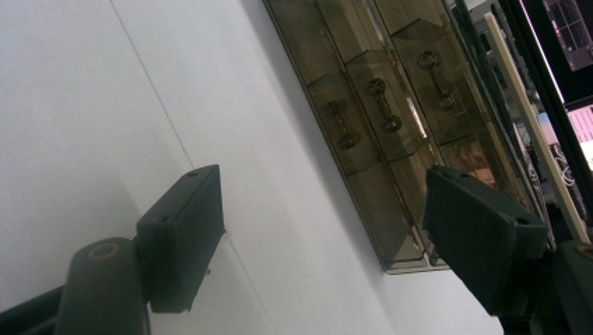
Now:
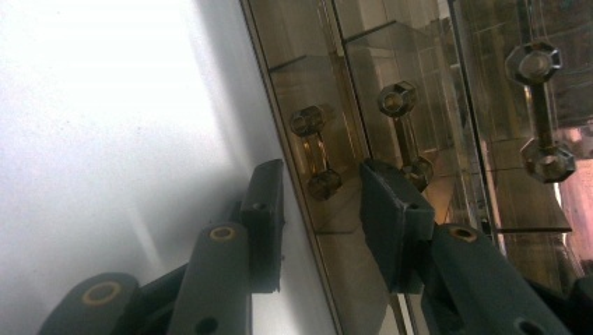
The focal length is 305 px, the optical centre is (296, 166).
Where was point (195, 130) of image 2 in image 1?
[278, 119]
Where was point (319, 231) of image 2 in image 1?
[349, 172]
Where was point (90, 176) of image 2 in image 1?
[245, 138]
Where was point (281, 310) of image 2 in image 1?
[334, 215]
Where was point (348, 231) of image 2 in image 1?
[366, 167]
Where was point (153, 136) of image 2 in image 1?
[262, 122]
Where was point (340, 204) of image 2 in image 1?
[358, 152]
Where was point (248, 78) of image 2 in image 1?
[296, 92]
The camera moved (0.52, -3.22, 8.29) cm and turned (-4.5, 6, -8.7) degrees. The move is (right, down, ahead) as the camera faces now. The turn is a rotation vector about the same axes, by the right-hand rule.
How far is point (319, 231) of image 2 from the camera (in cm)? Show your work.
Match in image 1: (349, 172)
Lens distortion: small
Corrected for the turn = (349, 172) rotated by (4.5, -6, 8.7) degrees = (317, 154)
Shift in y = 154 − 231 = -77 px
Pixels from centre = 154 − 166 = -12 px
Depth = (focal length × move down − pixels from centre × move ahead) / shift = (305 × (-3.22) − (-12) × 8.29) / (-77) = (-982.1 − (-99.48)) / (-77) = -882.62 / (-77) = 11.5 cm
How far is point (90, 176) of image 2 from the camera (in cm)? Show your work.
Match in image 1: (245, 138)
Lens distortion: small
Corrected for the turn = (245, 138) rotated by (4.5, -6, 8.7) degrees = (218, 103)
Shift in x = 218 − 90 = 128 px
Pixels from centre = 218 − 296 = -78 px
Depth = (focal length × move right − pixels from centre × move ahead) / shift = (305 × 0.52 − (-78) × 8.29) / 128 = (158.6 − (-646.62)) / 128 = 805.22 / 128 = 6.3 cm
